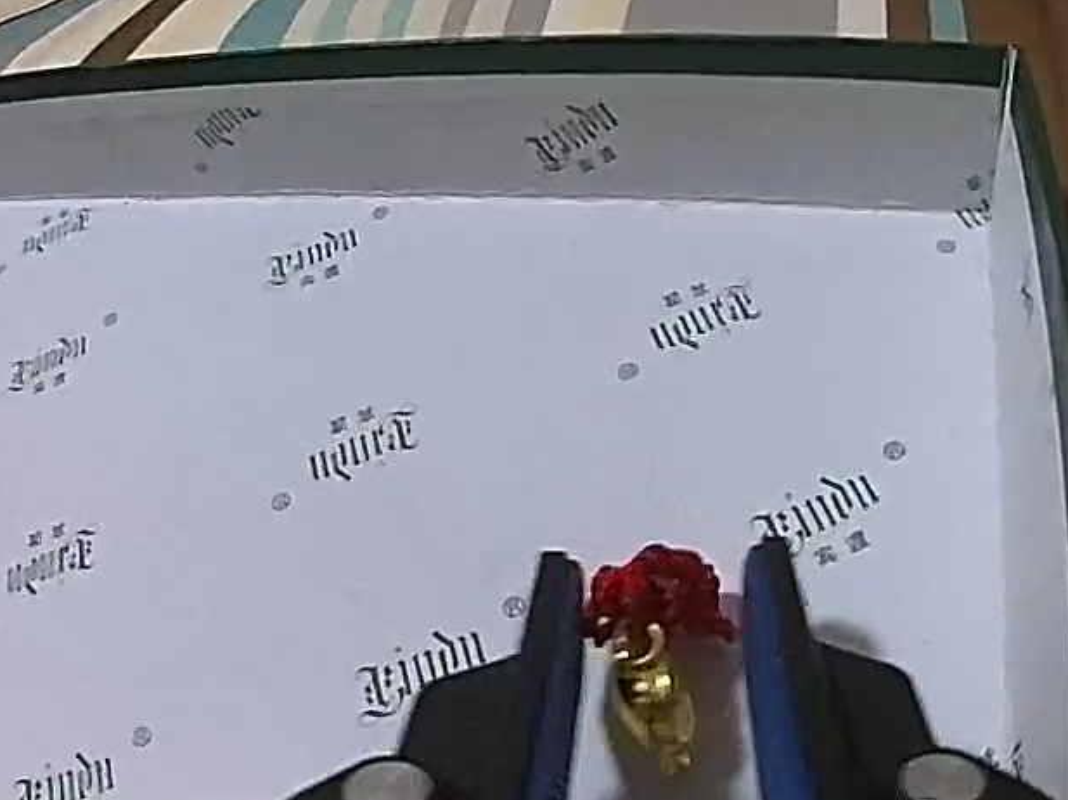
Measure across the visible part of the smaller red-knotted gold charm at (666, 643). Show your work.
Real size ~ 2.5 cm
Edges: (638, 554), (694, 732)
Size in the image = sqrt((694 - 638)**2 + (732 - 554)**2) = 187 px
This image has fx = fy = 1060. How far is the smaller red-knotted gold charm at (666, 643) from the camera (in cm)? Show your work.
Distance from the camera = focal length * real size / size in the image = 1060 * 2.5 / 187 = 14.2 cm
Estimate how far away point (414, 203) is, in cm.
20.4
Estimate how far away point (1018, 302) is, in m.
0.154
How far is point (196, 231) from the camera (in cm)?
20.8
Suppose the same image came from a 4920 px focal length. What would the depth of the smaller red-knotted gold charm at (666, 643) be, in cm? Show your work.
Distance from the camera = focal length * real size / size in the image = 4920 * 2.5 / 187 = 65.8 cm
